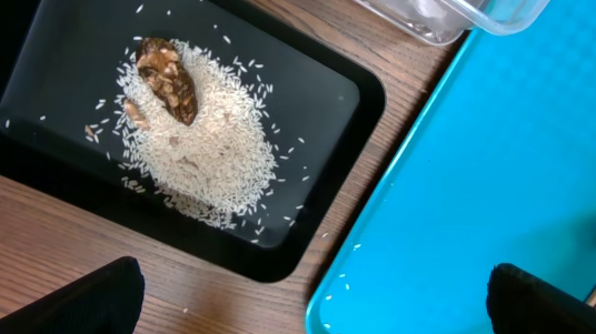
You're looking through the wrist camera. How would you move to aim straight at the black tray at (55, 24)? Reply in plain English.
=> Slide 0.193m to the left and 0.039m up.
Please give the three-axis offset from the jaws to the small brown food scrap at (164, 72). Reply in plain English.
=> 0.110m to the left, 0.008m up and 0.186m forward from the fingertips.
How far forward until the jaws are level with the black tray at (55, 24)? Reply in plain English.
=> Approximately 0.206m.
